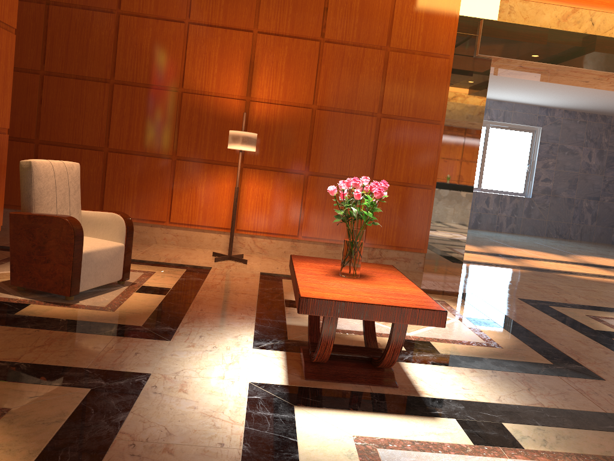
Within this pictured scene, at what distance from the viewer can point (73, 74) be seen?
20.4ft

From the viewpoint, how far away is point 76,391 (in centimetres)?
245

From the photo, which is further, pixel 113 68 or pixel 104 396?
pixel 113 68

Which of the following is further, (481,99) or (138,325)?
(481,99)

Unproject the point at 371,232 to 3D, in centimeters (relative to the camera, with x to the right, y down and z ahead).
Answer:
(80, 29, 660)

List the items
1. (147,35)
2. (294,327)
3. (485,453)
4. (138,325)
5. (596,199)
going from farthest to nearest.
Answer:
(596,199)
(147,35)
(294,327)
(138,325)
(485,453)

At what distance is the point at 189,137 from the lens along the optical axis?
20.8 ft

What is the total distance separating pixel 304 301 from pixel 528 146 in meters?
13.6

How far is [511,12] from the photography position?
6.53m

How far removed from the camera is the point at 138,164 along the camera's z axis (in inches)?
250

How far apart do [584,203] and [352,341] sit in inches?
518

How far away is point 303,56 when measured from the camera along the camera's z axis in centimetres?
636

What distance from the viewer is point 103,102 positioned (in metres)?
6.25

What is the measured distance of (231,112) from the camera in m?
6.36

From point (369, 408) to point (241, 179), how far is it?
4187 millimetres

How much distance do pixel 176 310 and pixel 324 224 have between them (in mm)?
2968

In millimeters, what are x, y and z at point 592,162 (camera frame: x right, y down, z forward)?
(7784, -1275, 14475)

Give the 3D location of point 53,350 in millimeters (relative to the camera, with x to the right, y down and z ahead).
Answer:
(-1376, 766, 2878)

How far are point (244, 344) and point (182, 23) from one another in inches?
170

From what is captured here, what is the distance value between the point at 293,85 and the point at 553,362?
4151 mm

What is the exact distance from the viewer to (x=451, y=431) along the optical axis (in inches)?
97.7

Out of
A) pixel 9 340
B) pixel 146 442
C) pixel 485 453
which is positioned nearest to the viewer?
pixel 146 442

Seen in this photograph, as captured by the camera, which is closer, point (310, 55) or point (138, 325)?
point (138, 325)
